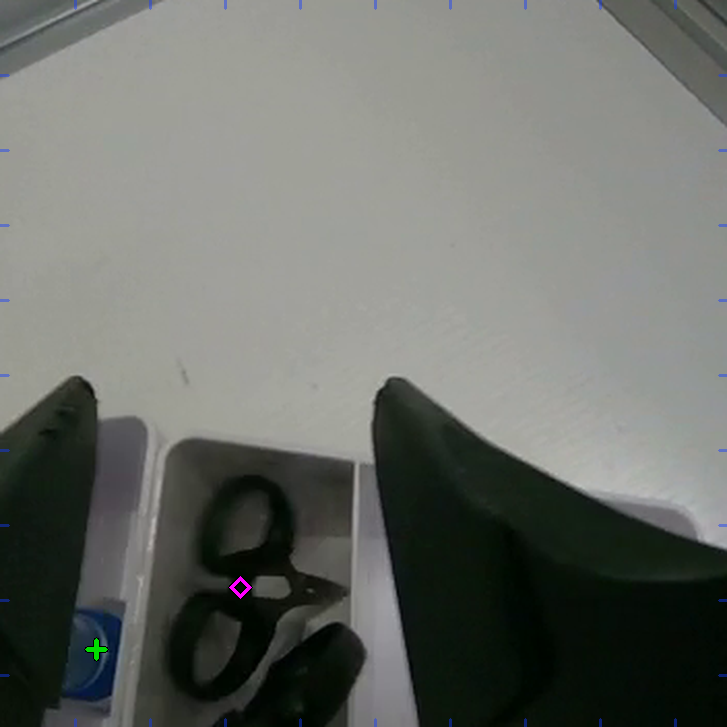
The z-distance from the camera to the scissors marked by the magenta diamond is 21 cm.
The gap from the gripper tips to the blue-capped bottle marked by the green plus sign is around 9 cm.
